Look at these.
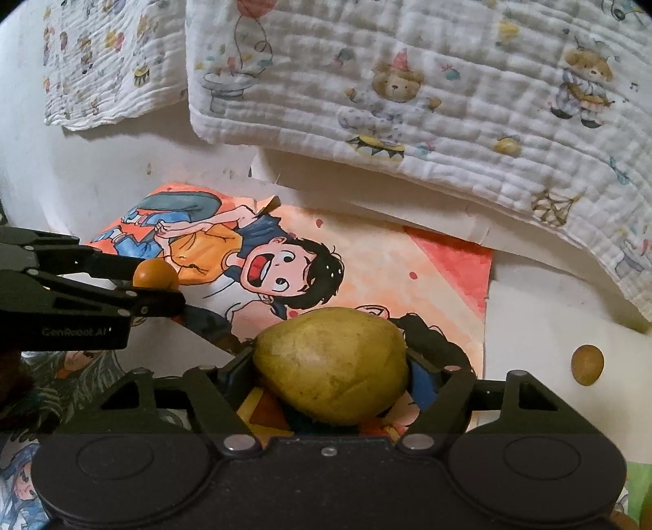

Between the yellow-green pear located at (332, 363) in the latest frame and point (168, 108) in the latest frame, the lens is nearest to the yellow-green pear located at (332, 363) in the latest frame.
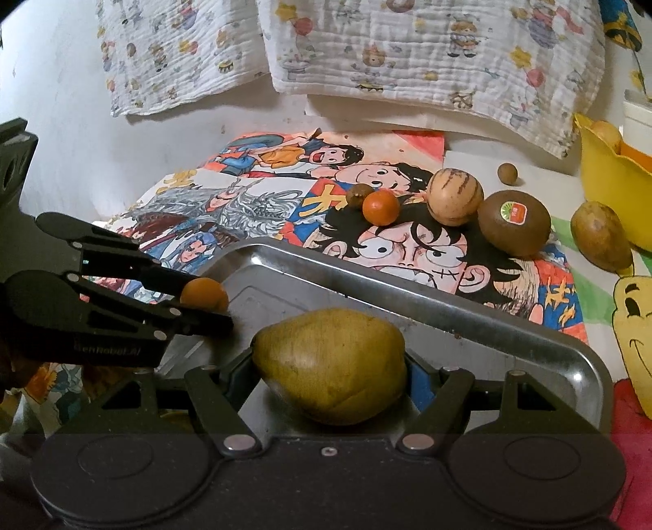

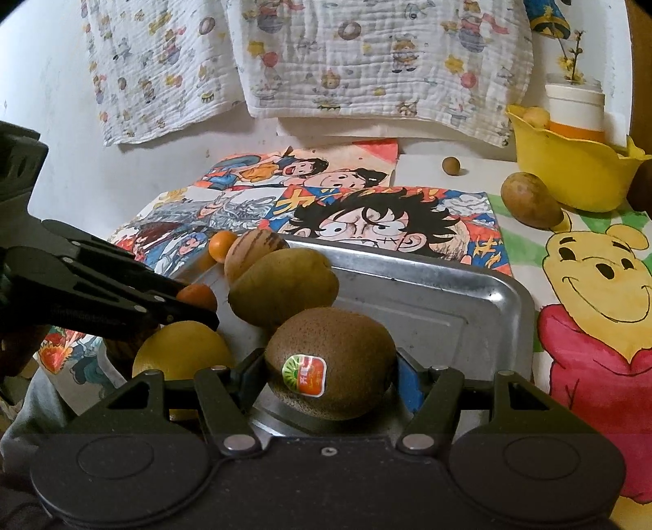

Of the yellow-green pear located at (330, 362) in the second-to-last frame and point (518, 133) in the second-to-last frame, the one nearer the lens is the yellow-green pear located at (330, 362) in the second-to-last frame.
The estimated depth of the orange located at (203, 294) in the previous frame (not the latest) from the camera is 0.189m.
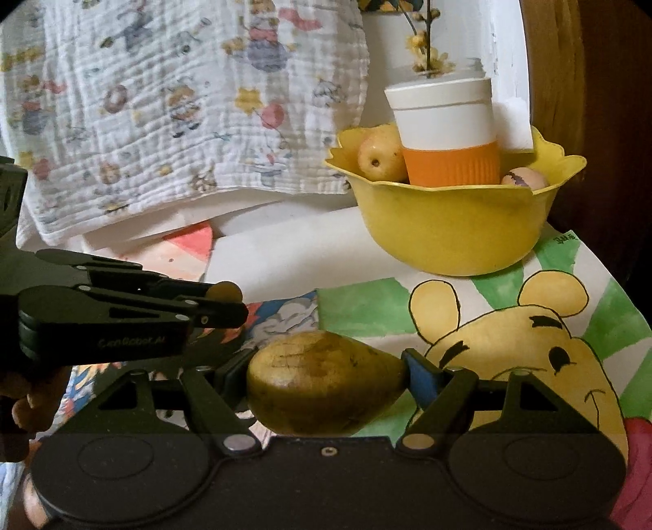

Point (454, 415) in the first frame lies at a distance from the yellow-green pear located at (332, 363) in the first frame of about 0.054m.
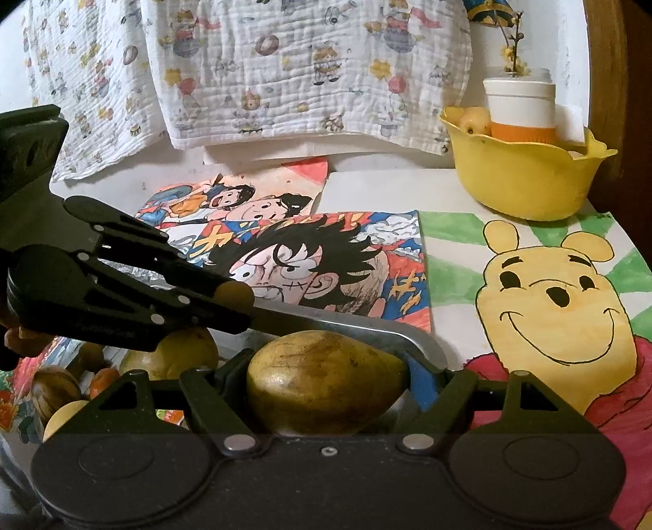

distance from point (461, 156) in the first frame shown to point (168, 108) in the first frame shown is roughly 0.302m
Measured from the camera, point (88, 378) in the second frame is 0.132m away.
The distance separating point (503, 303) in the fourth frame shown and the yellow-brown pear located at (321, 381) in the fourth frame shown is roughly 0.175m.
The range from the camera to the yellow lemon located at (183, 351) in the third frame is 0.140m.
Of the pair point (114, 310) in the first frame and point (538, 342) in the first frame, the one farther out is point (538, 342) in the first frame.
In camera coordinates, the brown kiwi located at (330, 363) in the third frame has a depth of 0.117m.
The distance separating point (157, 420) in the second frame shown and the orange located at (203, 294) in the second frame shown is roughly 0.142m.
